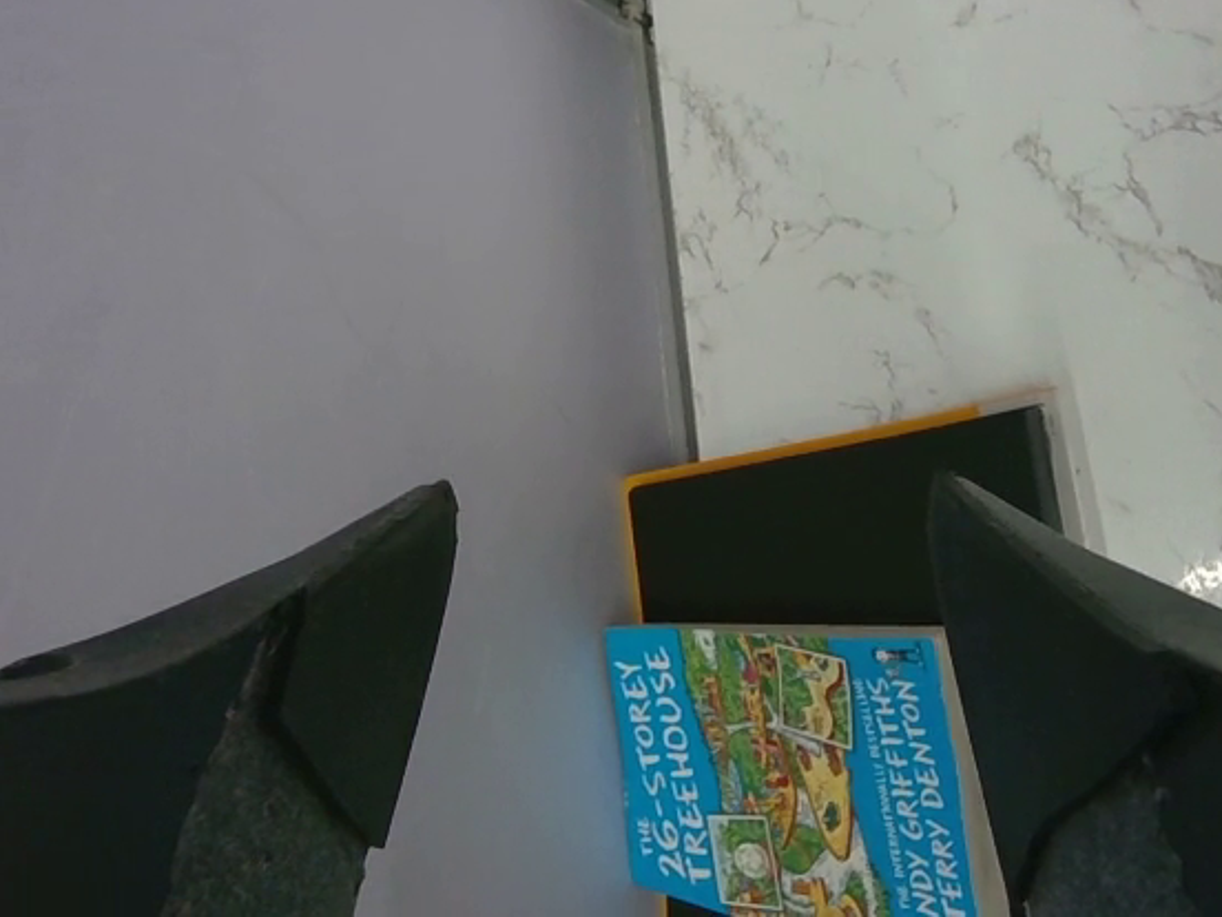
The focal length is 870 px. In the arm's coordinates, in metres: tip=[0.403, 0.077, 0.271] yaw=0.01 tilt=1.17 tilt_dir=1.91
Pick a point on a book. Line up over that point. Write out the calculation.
Book: at (802, 774)
Going straight down, the gripper lands at: (1085, 522)
Offset right in the picture: about -0.114 m
Offset up in the picture: about -0.104 m
Picture right, in the arm's axes = (cos(yaw), sin(yaw)) = (cos(0.01), sin(0.01)) = (1.000, 0.010)
Picture up, in the arm's axes = (-sin(yaw), cos(yaw)) = (-0.010, 1.000)
Move = offset right * picture right + offset up * picture up = -0.114 * (1.000, 0.010) + (-0.104) * (-0.010, 1.000) = (-0.113, -0.105) m
New position = tip + move = (0.403, 0.077) + (-0.113, -0.105) = (0.290, -0.028) m
Distance to move = sqrt((-0.113)^2 + (-0.105)^2) = 0.154 m
Lined up before moving (within 0.02 m)? 0.154 >= 0.02, so no
